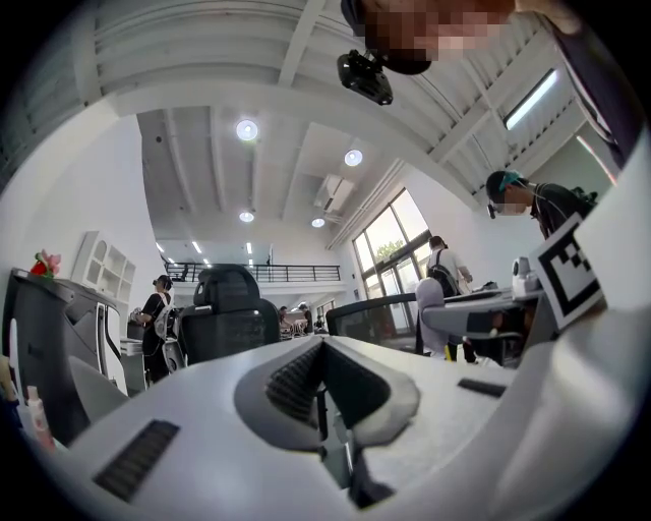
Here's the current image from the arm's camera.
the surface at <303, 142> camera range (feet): 12.1
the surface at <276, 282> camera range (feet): 17.4
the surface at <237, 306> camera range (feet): 1.5
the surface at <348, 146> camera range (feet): 13.0
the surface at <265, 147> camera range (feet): 11.9
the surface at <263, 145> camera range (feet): 11.7
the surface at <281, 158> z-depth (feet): 13.3
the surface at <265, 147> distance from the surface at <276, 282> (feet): 14.3
